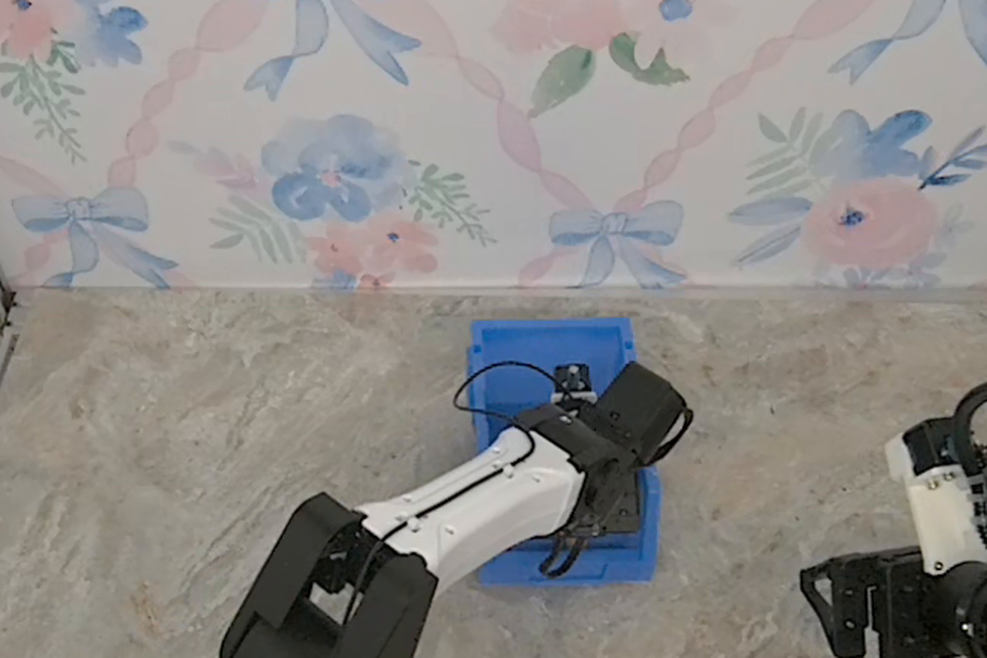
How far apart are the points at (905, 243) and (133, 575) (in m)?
0.870
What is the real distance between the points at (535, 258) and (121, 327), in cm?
45.5
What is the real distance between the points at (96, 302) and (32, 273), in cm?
8.9
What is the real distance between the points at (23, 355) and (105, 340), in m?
0.086
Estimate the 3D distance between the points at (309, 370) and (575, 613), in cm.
38.3
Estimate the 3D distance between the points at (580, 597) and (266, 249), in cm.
52.0
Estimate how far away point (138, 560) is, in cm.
102.3
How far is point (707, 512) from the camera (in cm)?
105.5
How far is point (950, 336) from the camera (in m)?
1.193
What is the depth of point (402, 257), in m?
1.223
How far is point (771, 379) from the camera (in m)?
1.156
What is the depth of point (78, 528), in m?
1.042
